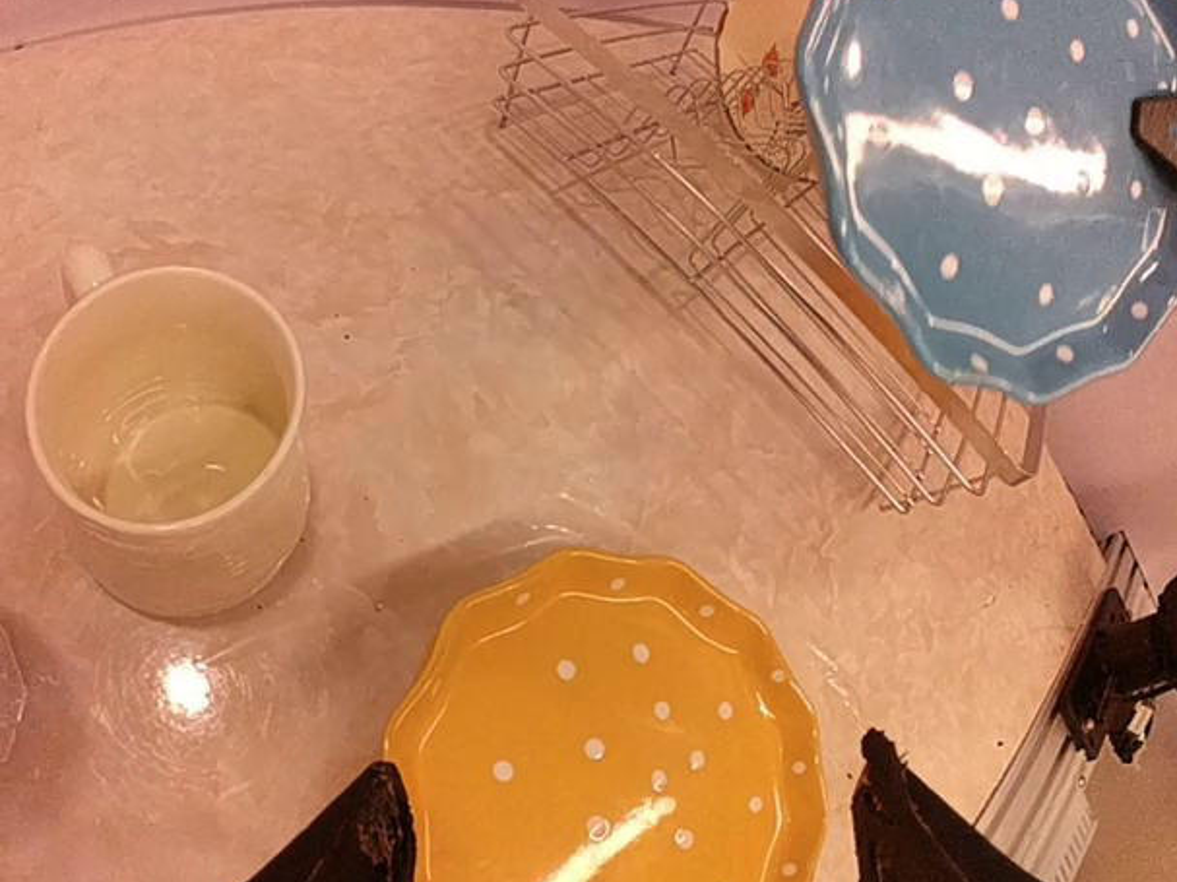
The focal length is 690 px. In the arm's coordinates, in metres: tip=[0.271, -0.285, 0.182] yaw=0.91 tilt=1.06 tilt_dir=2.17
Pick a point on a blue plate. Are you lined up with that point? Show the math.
Blue plate: at (1001, 210)
Where the gripper would land if lowered vertically: (431, 798)
Error right in the picture: about 0.112 m
Error up in the picture: about 0.154 m
Picture right, in the arm's axes = (cos(yaw), sin(yaw)) = (cos(0.91), sin(0.91)) = (0.614, 0.790)
Picture up, in the arm's axes = (-sin(yaw), cos(yaw)) = (-0.790, 0.614)
Move = error right * picture right + error up * picture up = 0.112 * (0.614, 0.790) + 0.154 * (-0.790, 0.614) = (-0.053, 0.183) m
New position = tip + move = (0.271, -0.285) + (-0.053, 0.183) = (0.218, -0.102) m
Length of the move = sqrt((-0.053)^2 + 0.183^2) = 0.191 m
Lined up (within 0.02 m)? 0.191 >= 0.02, so no
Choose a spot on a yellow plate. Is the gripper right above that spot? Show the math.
Yellow plate: at (602, 739)
Where the gripper would land if lowered vertically: (431, 798)
Error right in the picture: about 0.065 m
Error up in the picture: about 0.026 m
Picture right, in the arm's axes = (cos(yaw), sin(yaw)) = (cos(0.91), sin(0.91)) = (0.614, 0.790)
Picture up, in the arm's axes = (-sin(yaw), cos(yaw)) = (-0.790, 0.614)
Move = error right * picture right + error up * picture up = 0.065 * (0.614, 0.790) + 0.026 * (-0.790, 0.614) = (0.019, 0.067) m
New position = tip + move = (0.271, -0.285) + (0.019, 0.067) = (0.290, -0.218) m
Length of the move = sqrt(0.019^2 + 0.067^2) = 0.070 m
Lined up (within 0.02 m)? 0.070 >= 0.02, so no
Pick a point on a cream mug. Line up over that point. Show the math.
Cream mug: at (165, 394)
Where the gripper would land if lowered vertically: (431, 798)
Error right in the picture: about -0.122 m
Error up in the picture: about 0.132 m
Picture right, in the arm's axes = (cos(yaw), sin(yaw)) = (cos(0.91), sin(0.91)) = (0.614, 0.790)
Picture up, in the arm's axes = (-sin(yaw), cos(yaw)) = (-0.790, 0.614)
Move = error right * picture right + error up * picture up = -0.122 * (0.614, 0.790) + 0.132 * (-0.790, 0.614) = (-0.179, -0.015) m
New position = tip + move = (0.271, -0.285) + (-0.179, -0.015) = (0.092, -0.300) m
Length of the move = sqrt((-0.179)^2 + (-0.015)^2) = 0.180 m
Lined up before moving (within 0.02 m)? 0.180 >= 0.02, so no
